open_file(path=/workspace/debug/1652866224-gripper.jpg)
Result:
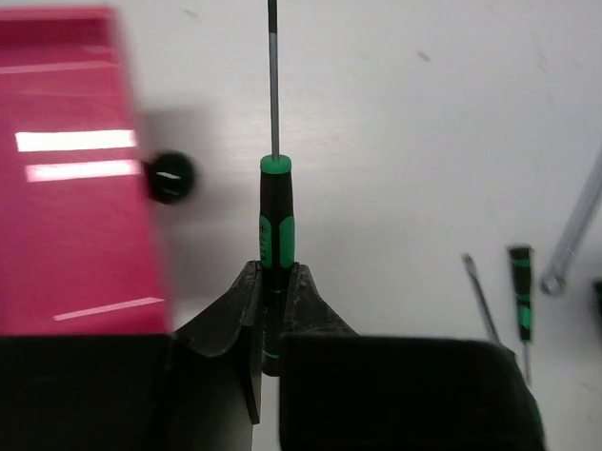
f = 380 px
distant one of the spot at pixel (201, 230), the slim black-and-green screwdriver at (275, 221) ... spot at pixel (201, 230)
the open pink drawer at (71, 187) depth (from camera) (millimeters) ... 205
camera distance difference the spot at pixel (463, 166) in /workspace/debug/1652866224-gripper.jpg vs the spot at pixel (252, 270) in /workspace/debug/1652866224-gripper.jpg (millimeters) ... 217
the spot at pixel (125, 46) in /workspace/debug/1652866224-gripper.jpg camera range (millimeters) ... 314
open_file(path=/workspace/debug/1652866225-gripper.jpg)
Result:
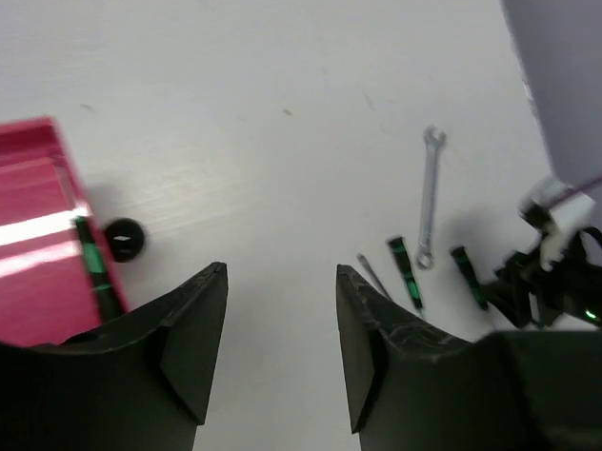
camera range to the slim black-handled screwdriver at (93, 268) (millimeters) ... 241
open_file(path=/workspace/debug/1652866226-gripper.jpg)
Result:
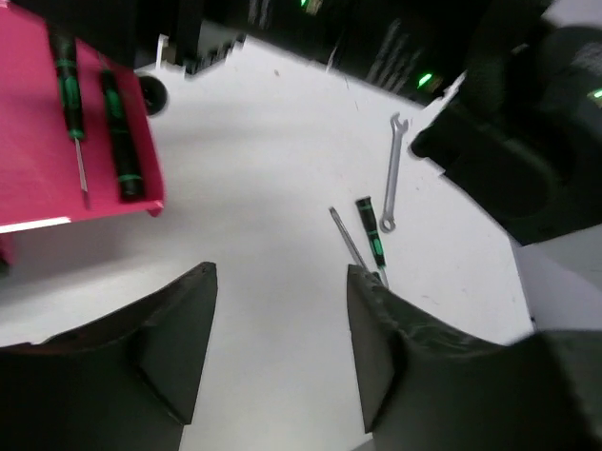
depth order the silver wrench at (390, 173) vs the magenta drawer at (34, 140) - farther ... silver wrench
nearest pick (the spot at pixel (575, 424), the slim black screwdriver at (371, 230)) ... spot at pixel (575, 424)
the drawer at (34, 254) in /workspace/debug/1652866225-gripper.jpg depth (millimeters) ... 233
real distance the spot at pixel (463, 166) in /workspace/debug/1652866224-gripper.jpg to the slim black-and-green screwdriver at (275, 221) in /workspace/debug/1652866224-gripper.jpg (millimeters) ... 277
